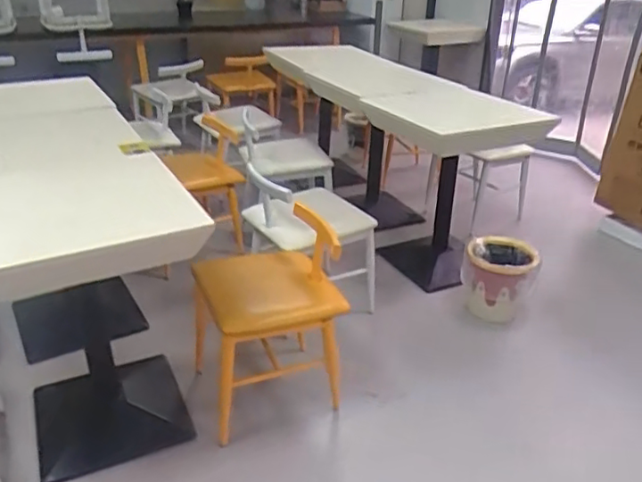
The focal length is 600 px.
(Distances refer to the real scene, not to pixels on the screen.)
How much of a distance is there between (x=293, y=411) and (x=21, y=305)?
117.5 centimetres

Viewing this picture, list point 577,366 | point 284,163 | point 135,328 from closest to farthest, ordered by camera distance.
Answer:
1. point 577,366
2. point 135,328
3. point 284,163

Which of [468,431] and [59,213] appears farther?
[468,431]

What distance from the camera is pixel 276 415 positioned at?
1.948 m

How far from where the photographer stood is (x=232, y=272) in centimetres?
186.9

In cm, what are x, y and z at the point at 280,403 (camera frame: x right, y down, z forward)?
(-13.4, 53.4, 197.3)

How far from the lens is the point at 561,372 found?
207.5cm

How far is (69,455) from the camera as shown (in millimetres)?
1692

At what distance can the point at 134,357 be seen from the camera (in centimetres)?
215.8

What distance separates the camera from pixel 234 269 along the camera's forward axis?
74.12 inches

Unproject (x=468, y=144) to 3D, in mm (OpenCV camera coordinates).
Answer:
(565, -370, 2287)

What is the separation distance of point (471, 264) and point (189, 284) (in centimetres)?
122.1

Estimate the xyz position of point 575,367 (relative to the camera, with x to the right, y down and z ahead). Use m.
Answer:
(0.877, 0.435, 2.057)

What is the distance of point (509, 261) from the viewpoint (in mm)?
2211

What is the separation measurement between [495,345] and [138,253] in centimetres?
141.3

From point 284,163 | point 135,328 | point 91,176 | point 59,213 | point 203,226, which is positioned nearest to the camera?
point 203,226

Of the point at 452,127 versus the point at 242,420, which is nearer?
the point at 242,420

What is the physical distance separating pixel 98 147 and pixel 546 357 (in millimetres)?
1727

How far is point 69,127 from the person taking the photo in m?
2.222

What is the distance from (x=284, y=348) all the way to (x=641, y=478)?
3.841 feet

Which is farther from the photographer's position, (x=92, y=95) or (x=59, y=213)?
(x=92, y=95)

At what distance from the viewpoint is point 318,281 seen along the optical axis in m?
1.876

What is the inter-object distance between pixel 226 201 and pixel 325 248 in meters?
0.914
